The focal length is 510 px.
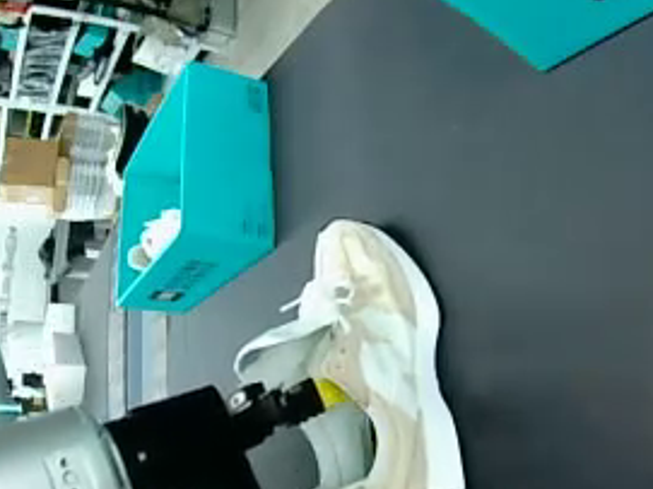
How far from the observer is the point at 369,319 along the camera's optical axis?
40.9 centimetres

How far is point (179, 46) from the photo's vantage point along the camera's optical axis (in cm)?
333.3

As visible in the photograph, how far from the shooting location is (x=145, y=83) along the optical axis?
3783 millimetres

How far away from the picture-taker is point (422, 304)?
1.406ft

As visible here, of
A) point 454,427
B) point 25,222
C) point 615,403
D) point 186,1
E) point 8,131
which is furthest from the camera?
point 25,222

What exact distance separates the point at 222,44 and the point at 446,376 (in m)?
3.342

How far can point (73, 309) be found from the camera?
242.2 cm

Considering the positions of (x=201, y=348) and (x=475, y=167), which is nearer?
(x=475, y=167)

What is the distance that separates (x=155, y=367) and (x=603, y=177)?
1.009 meters

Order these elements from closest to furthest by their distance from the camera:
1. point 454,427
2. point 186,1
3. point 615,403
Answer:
1. point 615,403
2. point 454,427
3. point 186,1

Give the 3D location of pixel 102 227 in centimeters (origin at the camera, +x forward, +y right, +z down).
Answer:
(351.2, -165.0, -17.2)

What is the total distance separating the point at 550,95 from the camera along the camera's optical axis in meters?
0.374

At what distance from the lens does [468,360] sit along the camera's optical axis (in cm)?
40.1

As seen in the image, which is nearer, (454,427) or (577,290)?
(577,290)

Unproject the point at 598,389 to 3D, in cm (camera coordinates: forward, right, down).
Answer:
(30.1, 18.9, 9.0)

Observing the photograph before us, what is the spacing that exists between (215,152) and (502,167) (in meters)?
0.418

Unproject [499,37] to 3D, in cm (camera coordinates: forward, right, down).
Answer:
(34.7, 13.1, -16.1)

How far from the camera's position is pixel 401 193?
0.504m

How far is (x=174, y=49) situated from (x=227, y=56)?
41.7 centimetres

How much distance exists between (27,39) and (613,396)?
3870mm

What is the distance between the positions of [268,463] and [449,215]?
40.7 cm

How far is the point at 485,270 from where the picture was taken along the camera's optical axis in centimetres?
40.4

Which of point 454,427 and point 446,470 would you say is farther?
point 454,427
